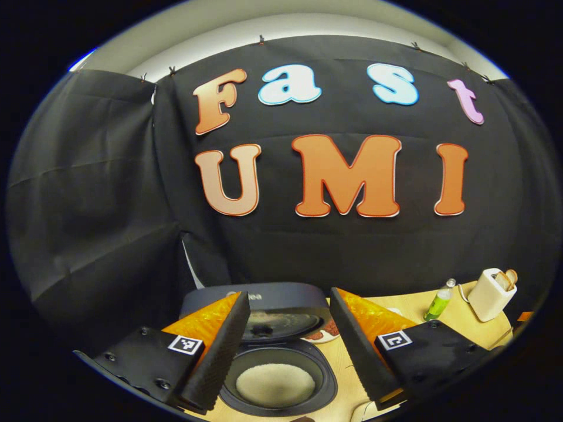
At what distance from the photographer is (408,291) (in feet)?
1.913

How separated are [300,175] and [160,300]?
927mm

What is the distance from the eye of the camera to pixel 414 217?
52.9 cm

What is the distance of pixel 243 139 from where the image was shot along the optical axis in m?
0.658

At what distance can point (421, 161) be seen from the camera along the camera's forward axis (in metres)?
0.478

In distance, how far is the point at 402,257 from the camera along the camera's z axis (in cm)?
56.9

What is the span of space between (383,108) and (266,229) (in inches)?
26.69

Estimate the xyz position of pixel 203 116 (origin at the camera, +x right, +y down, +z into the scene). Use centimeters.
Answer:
(-34.5, -47.3, 68.1)

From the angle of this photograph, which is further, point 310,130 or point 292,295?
point 310,130

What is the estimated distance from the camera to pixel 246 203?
2.387ft

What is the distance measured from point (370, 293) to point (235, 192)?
735mm

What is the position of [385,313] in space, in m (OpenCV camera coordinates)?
(0.067, 0.074, 0.090)

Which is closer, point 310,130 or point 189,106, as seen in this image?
point 310,130

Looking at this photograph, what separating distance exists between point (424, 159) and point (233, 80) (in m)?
0.826

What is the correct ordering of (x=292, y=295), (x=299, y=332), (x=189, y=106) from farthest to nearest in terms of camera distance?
(x=189, y=106) → (x=299, y=332) → (x=292, y=295)

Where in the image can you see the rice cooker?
(276,357)

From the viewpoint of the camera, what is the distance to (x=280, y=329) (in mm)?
284

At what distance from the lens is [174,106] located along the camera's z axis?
0.723 meters
